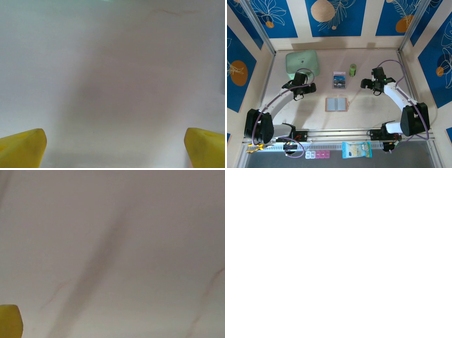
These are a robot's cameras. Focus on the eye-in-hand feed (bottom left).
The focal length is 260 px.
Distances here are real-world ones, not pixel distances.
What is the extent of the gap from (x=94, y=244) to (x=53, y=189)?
0.180 ft

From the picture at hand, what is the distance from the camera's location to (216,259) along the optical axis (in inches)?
6.45

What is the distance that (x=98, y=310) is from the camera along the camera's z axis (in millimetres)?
199

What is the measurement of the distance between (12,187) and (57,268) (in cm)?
7.7

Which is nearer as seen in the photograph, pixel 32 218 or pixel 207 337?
pixel 207 337

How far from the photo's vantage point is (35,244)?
212 millimetres

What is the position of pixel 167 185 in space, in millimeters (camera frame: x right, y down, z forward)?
(38, -47, 170)

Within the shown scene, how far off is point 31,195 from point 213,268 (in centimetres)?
15.0

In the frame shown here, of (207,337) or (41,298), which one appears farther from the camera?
(41,298)

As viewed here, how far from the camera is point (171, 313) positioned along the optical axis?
180 millimetres

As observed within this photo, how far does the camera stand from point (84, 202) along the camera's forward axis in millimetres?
193

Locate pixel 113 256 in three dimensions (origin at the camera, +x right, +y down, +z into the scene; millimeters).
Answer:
(1, 1, 190)

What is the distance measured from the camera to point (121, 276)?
189mm

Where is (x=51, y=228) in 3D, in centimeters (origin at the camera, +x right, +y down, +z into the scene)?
(-4.7, -2.0, 20.6)

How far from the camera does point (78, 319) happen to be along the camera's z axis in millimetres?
206

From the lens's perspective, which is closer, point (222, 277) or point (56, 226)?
point (222, 277)

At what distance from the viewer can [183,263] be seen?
17.2cm

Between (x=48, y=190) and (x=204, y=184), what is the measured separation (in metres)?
0.12

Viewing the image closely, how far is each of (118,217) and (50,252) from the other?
6.3 centimetres

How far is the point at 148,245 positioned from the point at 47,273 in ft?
0.28

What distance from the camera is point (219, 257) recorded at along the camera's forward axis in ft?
0.54
